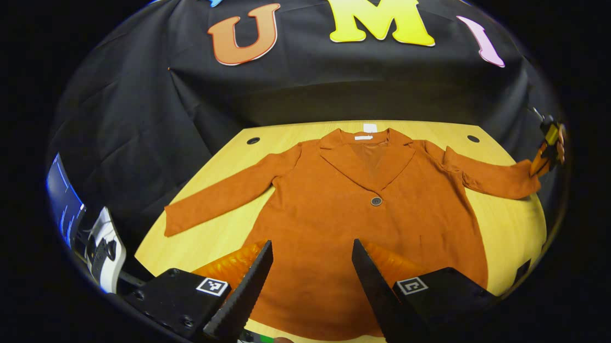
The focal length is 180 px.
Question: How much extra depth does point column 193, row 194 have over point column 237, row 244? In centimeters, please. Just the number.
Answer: 15

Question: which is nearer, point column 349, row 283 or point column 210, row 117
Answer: point column 349, row 283

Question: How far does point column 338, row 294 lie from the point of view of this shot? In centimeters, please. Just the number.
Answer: 18

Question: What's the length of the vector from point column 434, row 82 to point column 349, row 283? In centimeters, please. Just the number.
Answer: 66

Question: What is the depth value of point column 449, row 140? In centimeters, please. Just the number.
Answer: 41

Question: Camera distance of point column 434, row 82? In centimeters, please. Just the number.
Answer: 39

